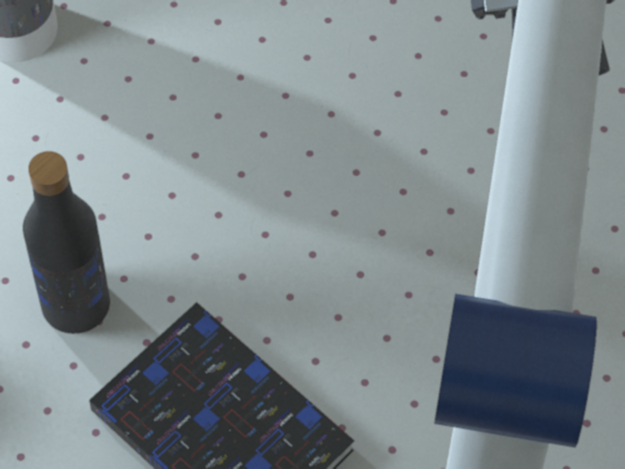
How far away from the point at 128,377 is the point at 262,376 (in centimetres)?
11.2

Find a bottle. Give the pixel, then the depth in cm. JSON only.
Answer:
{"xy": [64, 249], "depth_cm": 162.0}

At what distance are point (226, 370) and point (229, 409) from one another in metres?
0.036

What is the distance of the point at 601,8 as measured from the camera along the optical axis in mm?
1261

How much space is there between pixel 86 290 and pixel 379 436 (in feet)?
0.895

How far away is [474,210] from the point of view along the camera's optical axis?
1809 mm

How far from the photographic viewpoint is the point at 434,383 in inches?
68.04

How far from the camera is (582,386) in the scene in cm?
105.4

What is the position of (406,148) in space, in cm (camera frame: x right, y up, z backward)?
(8.5, 7.8, -183.9)

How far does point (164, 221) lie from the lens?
180.0 cm

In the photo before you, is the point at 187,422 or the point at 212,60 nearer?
the point at 187,422

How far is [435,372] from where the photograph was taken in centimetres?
173.3

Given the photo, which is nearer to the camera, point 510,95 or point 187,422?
point 510,95

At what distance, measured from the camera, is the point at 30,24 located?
1836mm

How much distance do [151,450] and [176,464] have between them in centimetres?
2.4

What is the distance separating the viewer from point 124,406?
1.692 metres

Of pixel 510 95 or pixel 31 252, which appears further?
pixel 31 252

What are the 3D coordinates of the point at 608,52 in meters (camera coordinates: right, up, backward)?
(0.275, 0.169, -1.890)
